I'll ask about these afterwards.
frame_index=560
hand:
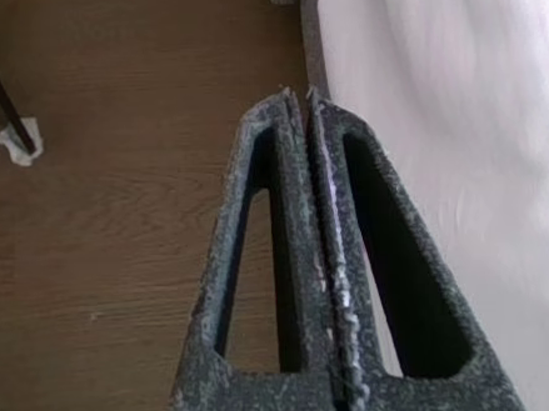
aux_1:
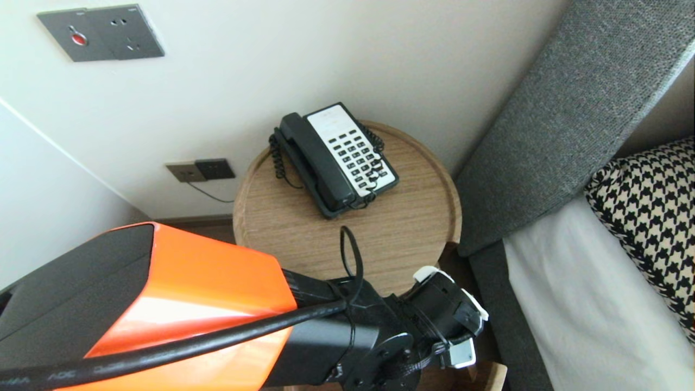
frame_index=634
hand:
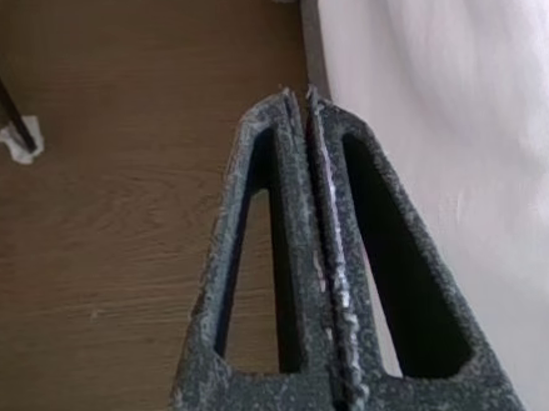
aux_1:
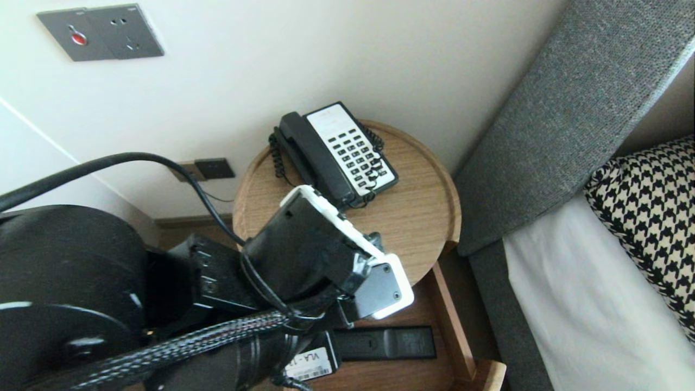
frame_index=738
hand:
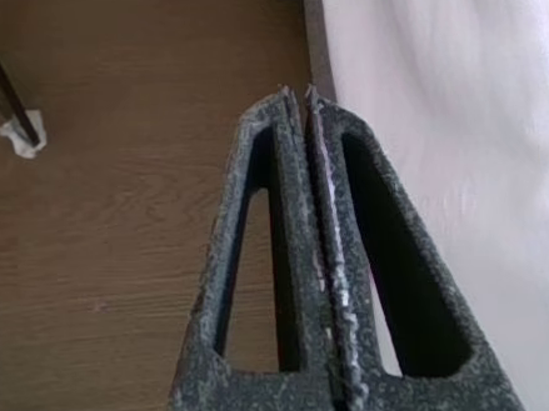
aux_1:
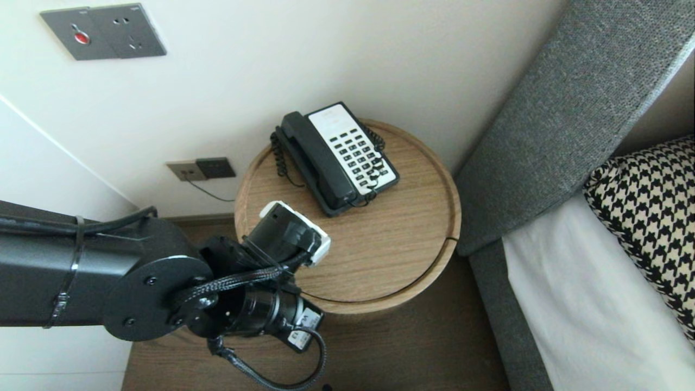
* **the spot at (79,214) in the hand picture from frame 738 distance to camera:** 85.5cm.
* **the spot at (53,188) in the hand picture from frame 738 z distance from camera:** 86.2cm.
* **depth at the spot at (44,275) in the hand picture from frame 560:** 83.5cm.
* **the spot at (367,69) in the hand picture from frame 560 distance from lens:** 31.5cm.
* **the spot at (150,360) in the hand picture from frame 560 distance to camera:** 81.9cm.
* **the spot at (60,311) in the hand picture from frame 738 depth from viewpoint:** 82.8cm.
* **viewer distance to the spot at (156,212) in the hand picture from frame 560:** 86.0cm.
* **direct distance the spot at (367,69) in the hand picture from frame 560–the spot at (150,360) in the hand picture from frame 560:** 56.9cm.
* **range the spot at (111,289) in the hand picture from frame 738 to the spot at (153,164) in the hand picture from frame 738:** 14.2cm.
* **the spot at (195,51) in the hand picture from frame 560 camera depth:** 92.4cm.
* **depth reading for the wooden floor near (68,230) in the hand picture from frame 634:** 84.9cm.
